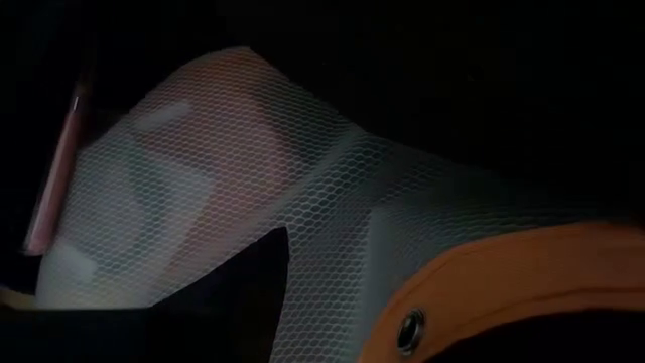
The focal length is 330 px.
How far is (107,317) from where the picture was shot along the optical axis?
0.035 m

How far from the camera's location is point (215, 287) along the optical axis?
6.4 cm

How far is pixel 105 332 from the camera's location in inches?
1.38

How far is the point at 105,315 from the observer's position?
0.111 feet
